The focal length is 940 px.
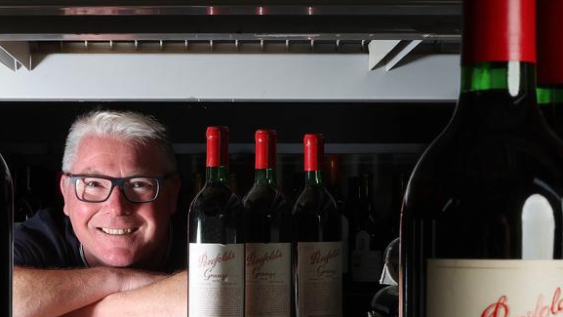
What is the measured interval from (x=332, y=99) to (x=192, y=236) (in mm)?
847

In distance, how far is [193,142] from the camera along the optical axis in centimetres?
205

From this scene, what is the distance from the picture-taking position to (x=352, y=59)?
2001mm

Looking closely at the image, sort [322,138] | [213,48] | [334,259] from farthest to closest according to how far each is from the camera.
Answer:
1. [213,48]
2. [322,138]
3. [334,259]

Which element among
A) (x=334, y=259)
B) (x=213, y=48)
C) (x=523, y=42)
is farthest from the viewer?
(x=213, y=48)

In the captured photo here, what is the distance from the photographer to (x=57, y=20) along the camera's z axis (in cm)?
71

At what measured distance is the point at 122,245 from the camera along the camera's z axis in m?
2.00

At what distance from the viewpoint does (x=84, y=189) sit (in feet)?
6.48

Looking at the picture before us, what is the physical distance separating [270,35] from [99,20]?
0.49 feet

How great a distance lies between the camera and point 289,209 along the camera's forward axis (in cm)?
140

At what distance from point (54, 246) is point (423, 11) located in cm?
144

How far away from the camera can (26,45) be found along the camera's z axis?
72.3 inches

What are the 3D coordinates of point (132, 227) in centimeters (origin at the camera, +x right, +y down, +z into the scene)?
(-32, 15, 199)

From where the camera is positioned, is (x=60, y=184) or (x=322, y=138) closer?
(x=322, y=138)

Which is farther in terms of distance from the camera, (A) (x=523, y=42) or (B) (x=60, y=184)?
(B) (x=60, y=184)

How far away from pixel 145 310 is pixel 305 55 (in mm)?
839

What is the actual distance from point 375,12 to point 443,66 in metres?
1.47

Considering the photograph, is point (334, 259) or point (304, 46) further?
point (304, 46)

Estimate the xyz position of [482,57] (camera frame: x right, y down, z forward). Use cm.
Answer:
(8, -4, 40)

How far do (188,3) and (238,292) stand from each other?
60 cm

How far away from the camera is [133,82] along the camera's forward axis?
6.31ft

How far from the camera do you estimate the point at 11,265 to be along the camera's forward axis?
0.46 metres

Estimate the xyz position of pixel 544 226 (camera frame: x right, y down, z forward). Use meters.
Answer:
(0.10, 0.03, 0.38)
